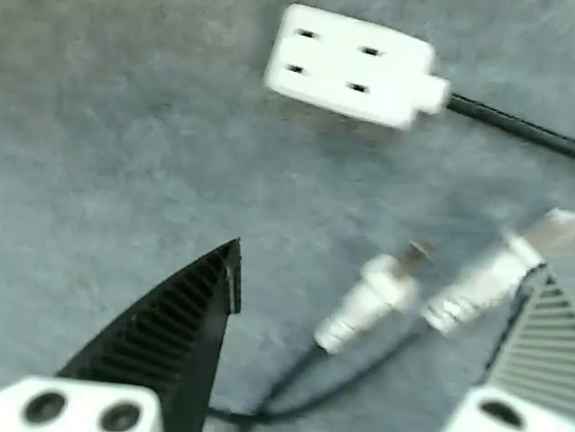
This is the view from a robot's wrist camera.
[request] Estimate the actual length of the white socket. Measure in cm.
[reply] Approx. 6.5 centimeters.
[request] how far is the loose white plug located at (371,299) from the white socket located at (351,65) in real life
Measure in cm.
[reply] Approx. 7.8 centimeters.
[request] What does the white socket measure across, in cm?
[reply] Approx. 3.2 centimeters.
